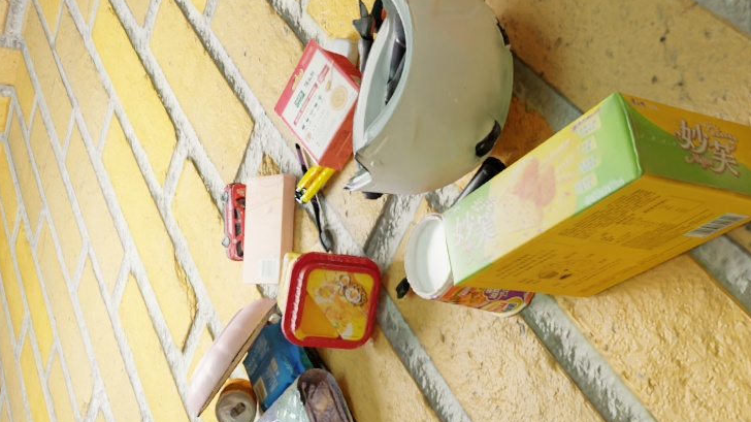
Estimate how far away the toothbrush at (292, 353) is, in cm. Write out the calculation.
Edges: (260, 366), (327, 366)
Real span across the line of sight ≈ 9.2 cm
Span in the image = 327 - 260 = 67 px
Focal length ≈ 950 px
Distance = focal length · real span / span in the image = 950 · 9.2 / 67 = 130.4 cm
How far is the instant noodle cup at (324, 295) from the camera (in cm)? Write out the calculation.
Edges: (279, 297), (379, 297)
Real span across the line of sight ≈ 12.4 cm
Span in the image = 379 - 279 = 100 px
Distance = focal length · real span / span in the image = 950 · 12.4 / 100 = 117.8 cm
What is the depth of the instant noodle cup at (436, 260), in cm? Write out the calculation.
Edges: (417, 223), (520, 312)
Real span across the line of sight ≈ 13.4 cm
Span in the image = √((520 - 417)² + (312 - 223)²) = 136 px
Distance = focal length · real span / span in the image = 950 · 13.4 / 136 = 93.6 cm
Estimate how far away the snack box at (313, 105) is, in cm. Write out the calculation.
Edges: (348, 58), (302, 148)
Real span across the line of sight ≈ 12.8 cm
Span in the image = √((348 - 302)² + (148 - 58)²) = 101 px
Distance = focal length · real span / span in the image = 950 · 12.8 / 101 = 120.4 cm
